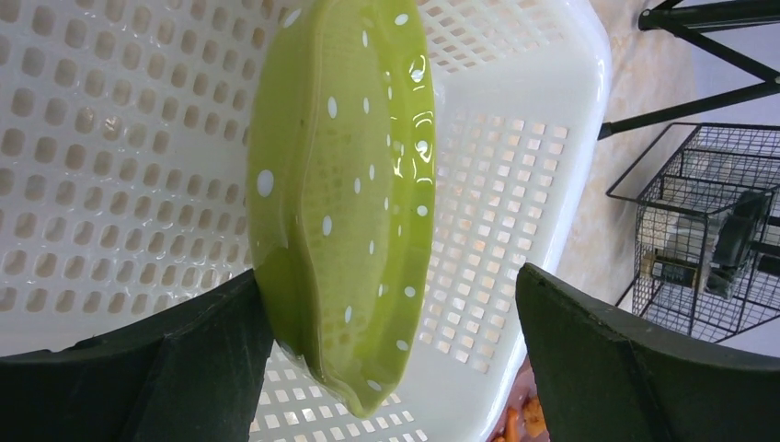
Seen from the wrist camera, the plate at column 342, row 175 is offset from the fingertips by 19 mm to the left.
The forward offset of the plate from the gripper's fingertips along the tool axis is 22 mm.
